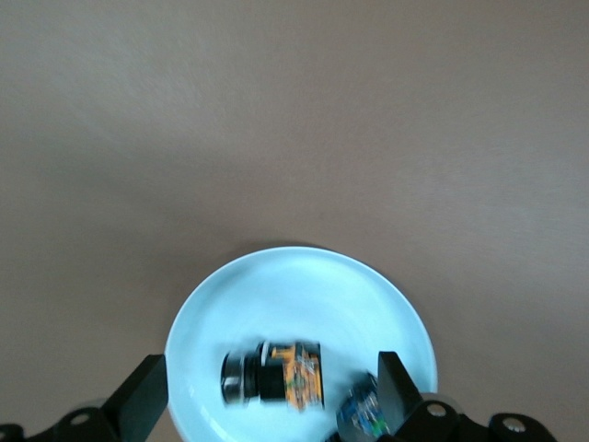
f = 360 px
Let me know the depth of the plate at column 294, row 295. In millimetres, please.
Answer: Approximately 251 millimetres
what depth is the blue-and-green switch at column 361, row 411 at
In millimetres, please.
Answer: Approximately 233 millimetres
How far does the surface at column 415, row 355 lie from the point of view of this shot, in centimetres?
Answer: Approximately 24.3 centimetres
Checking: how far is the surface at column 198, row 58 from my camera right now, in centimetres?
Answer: Approximately 23.8 centimetres
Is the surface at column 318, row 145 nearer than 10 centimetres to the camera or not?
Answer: No
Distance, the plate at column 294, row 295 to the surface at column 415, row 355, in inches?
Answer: Approximately 3.6 inches
